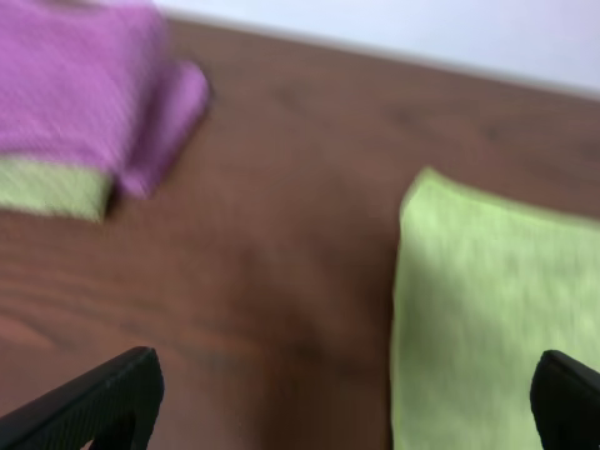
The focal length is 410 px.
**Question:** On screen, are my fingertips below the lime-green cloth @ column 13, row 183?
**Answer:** yes

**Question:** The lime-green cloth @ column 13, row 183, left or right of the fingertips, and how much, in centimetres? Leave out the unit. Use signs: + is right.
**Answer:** -19.7

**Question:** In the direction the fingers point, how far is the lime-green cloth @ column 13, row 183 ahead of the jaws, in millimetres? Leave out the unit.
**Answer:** 155

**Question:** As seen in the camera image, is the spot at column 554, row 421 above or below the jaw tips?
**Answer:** below

